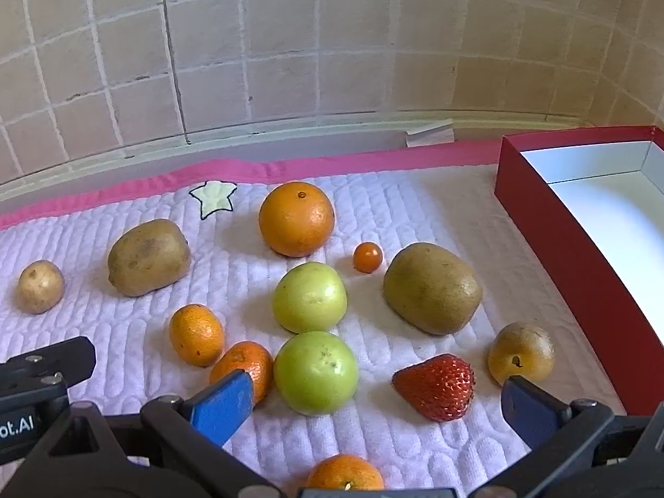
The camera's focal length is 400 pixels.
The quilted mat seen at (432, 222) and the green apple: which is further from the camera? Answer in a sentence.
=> The quilted mat, it's more distant.
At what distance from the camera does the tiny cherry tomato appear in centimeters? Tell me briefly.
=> Depth: 30.5 cm.
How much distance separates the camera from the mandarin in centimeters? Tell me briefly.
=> Estimated at 18.6 cm.
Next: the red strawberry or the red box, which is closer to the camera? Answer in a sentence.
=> The red strawberry is the nearer one.
